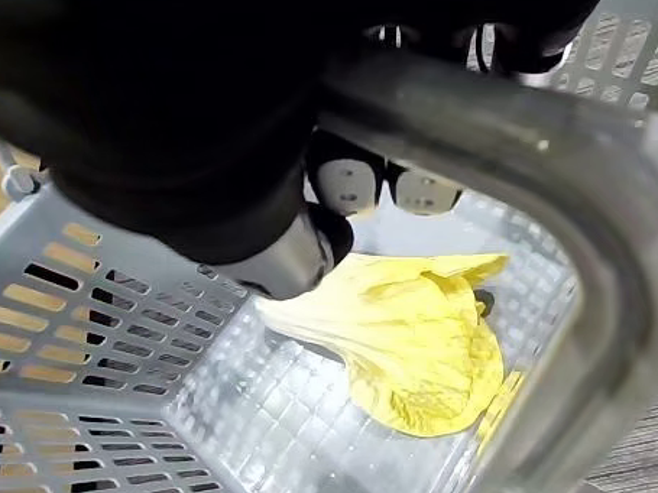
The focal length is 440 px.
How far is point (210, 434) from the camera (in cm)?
33.2
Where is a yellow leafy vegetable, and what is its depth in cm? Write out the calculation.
Location: (433, 382)
Edges: (383, 258), (383, 424)
Apparent size = 424 − 258 = 166 px
True size ≈ 11.2 cm
Depth = focal length × true size ÷ apparent size = 440 × 11.2 ÷ 166 = 29.7 cm
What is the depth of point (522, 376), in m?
0.315
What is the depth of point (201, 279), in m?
0.326
